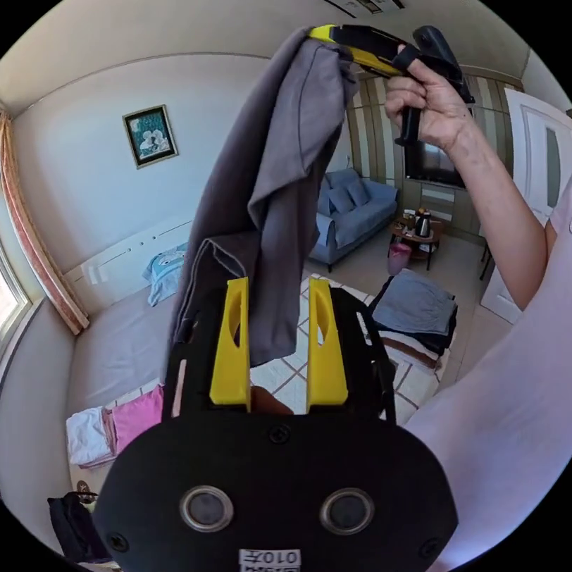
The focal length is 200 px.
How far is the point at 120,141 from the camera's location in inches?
67.50

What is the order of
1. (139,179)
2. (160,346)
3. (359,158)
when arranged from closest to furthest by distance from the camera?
(160,346) → (139,179) → (359,158)

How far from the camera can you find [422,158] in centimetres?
376.1

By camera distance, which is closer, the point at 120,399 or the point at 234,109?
the point at 120,399

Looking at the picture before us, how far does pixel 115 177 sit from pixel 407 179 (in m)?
6.42

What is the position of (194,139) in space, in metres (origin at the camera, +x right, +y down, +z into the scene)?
(-1.435, -2.372, 2.434)

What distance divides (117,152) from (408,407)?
4143 millimetres

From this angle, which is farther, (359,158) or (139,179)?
(359,158)

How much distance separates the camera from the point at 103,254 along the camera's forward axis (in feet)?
6.85

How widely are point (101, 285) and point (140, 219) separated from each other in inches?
47.05

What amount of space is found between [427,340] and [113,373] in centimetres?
248.3

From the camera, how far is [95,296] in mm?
2138

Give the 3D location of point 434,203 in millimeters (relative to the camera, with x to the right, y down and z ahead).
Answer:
(4004, -2134, 4134)

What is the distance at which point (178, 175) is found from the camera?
2511 mm

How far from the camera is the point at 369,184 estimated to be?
4.78 meters

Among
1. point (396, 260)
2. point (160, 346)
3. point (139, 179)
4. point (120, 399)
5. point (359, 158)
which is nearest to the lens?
point (120, 399)

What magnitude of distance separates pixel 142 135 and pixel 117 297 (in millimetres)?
2530

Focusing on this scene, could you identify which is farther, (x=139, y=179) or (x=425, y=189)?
(x=425, y=189)

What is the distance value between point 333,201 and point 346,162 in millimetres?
1912

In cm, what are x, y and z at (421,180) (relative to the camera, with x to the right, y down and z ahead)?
(364.1, -273.6, 408.6)

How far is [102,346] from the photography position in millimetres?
1580

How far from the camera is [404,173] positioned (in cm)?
432.2

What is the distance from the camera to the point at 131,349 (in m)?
1.56
